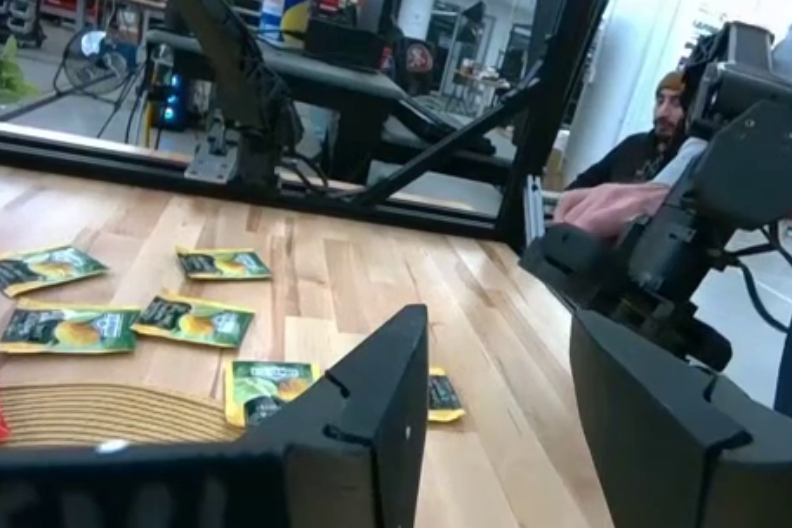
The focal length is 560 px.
The left/right gap between the gripper fingers and the green sachet @ (52,327) measures 29 cm left.
Moving straight along its axis, the tool tip reaches the level of the green sachet @ (52,327) after 25 cm.
